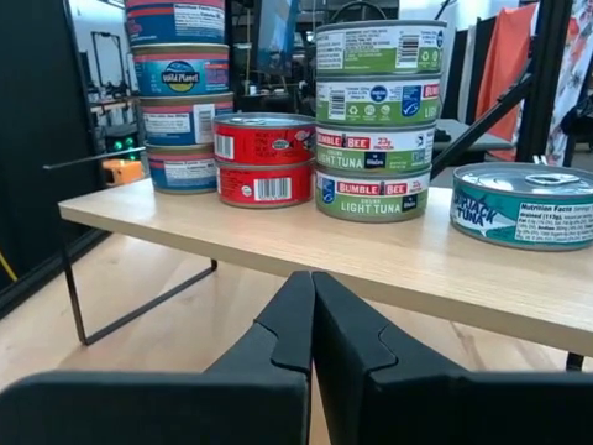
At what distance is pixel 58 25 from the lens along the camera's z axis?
1.521 m

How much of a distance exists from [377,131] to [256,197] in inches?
4.27

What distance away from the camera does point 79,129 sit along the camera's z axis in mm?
1665

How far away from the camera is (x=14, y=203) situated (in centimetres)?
148.2

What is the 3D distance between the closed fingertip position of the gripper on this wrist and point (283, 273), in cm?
13.2

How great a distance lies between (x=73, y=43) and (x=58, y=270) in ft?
4.693

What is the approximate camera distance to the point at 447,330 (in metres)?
0.422

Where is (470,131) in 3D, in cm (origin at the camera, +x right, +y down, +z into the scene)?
(33.2, -17.4, 78.7)

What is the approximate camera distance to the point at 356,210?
0.291 meters

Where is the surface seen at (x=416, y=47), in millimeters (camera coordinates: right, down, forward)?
(74, -107, 251)

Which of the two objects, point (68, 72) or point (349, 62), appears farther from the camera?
point (68, 72)

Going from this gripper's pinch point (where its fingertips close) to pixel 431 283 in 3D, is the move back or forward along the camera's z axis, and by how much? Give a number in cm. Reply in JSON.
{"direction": "forward", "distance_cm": 10.0}

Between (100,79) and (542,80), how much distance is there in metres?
3.924

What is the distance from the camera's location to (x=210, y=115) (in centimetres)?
35.3

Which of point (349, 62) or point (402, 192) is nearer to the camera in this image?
point (349, 62)

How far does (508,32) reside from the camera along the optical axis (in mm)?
3065

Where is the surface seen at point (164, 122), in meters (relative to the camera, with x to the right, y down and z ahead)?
(-0.117, -0.088, 0.348)

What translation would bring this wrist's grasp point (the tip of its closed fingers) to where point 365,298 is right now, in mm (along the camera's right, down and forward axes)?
(33, 21, 107)

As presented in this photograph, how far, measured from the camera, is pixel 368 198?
0.285m

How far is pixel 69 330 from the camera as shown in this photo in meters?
0.426

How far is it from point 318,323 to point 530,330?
137 mm

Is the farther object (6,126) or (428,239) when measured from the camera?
(6,126)

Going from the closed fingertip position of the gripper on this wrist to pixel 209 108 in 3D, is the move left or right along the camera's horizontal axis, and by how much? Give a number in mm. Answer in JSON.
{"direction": "left", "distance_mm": 81}

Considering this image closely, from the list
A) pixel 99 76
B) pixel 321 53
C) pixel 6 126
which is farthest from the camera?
pixel 99 76

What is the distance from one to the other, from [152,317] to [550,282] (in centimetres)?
39.4

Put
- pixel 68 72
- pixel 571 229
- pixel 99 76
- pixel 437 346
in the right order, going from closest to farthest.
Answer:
pixel 571 229 → pixel 437 346 → pixel 68 72 → pixel 99 76

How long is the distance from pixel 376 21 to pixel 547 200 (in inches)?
5.65
